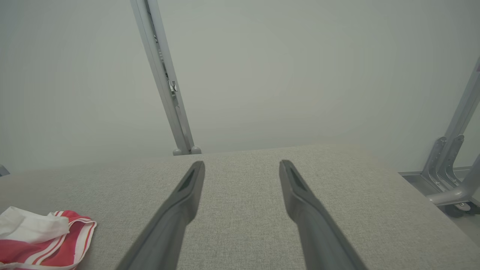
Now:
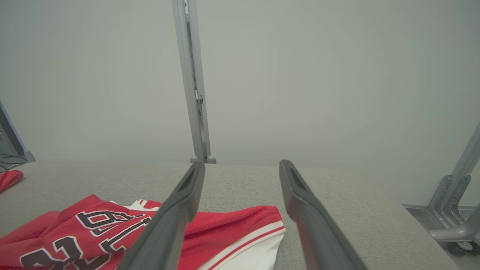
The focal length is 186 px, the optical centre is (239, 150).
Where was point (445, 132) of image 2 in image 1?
[435, 92]
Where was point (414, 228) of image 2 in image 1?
[414, 197]
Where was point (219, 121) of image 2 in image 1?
[197, 108]
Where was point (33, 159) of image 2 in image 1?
[7, 172]
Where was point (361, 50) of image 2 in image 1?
[340, 11]
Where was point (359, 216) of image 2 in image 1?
[353, 191]
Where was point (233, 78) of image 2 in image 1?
[206, 59]
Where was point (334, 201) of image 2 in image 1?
[325, 179]
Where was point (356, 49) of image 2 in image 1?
[335, 11]
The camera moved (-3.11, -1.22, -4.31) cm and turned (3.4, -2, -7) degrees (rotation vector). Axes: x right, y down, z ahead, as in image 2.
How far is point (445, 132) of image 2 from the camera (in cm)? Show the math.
In image 1: (435, 92)
Lens distortion: too large to triangulate
Depth ≈ 61.2 cm
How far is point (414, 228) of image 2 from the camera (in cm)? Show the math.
In image 1: (414, 197)
Lens distortion: too large to triangulate
Depth ≈ 30.6 cm
